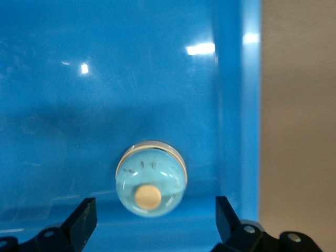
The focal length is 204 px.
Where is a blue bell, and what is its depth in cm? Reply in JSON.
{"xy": [150, 177], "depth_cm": 16.0}
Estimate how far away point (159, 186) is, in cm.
16.0
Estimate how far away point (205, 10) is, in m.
0.164
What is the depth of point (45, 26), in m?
0.168
